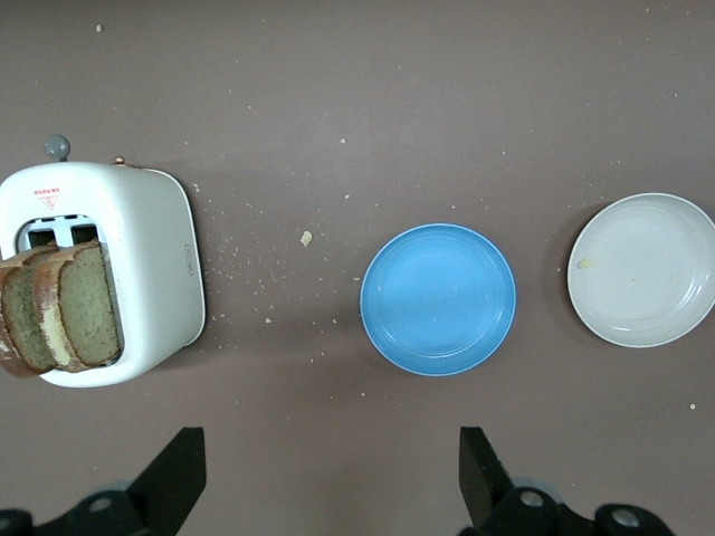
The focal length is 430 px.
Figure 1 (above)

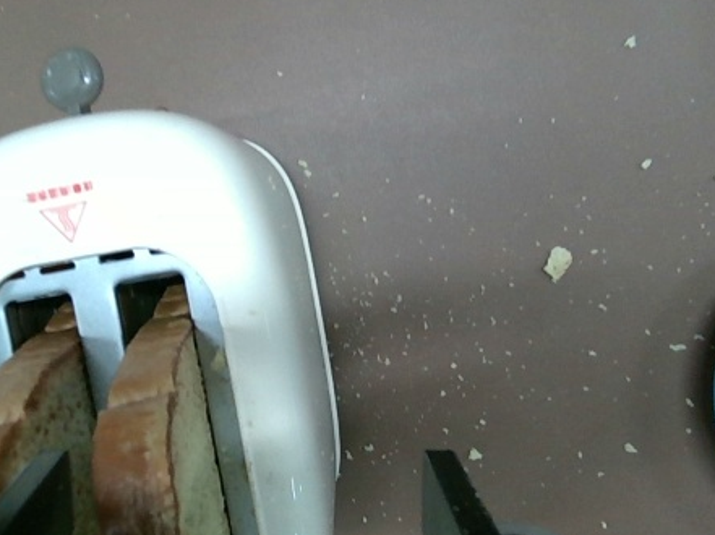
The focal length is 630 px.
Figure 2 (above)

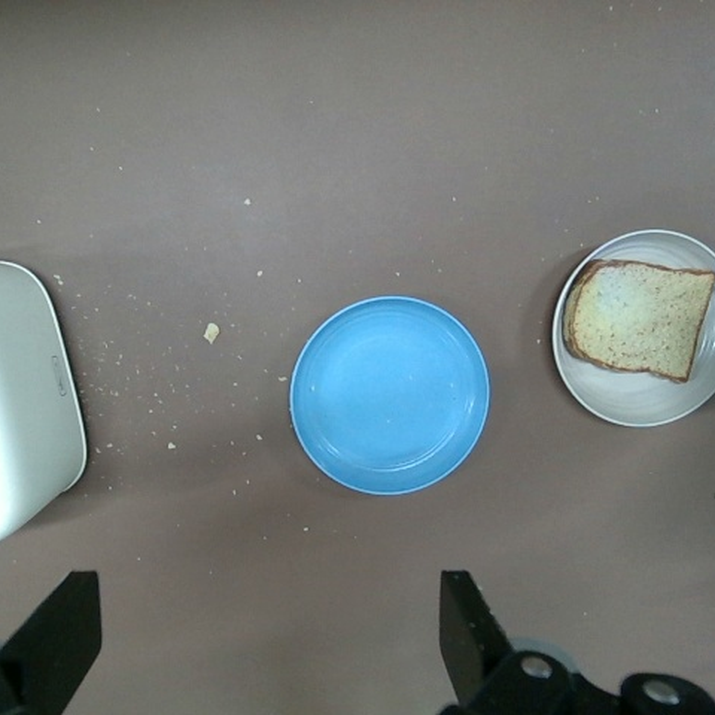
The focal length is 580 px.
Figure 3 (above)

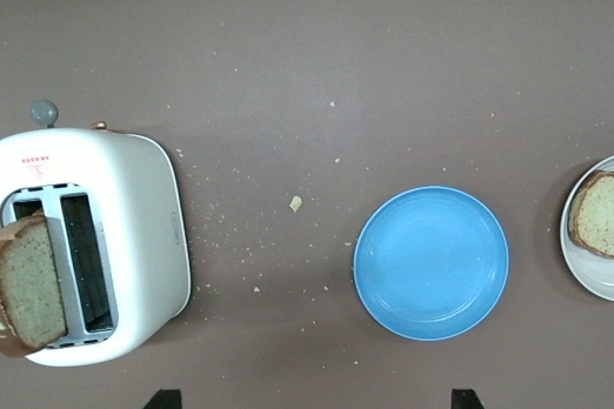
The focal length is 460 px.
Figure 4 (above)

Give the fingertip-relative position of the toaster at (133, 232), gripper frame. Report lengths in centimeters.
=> To bring the fingertips to the toaster at (133, 232), the gripper must move 19.1 centimeters left, 3.3 centimeters up and 26.7 centimeters forward.
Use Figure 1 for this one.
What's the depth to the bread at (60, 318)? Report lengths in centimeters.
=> The bread at (60, 318) has a depth from the camera of 34.5 centimeters.
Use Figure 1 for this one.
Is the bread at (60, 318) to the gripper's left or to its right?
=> For alignment with the bread at (60, 318), the direction of travel is left.
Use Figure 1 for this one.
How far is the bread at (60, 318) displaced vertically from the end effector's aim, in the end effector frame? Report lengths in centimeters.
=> In the tool frame, the bread at (60, 318)'s up/down displacement from the approach line is 1.0 centimeters up.
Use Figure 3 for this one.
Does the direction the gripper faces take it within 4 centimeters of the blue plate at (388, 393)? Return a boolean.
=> False
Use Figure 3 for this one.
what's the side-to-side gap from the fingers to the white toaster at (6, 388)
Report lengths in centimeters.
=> The left/right gap between the gripper fingers and the white toaster at (6, 388) measures 21.8 centimeters left.
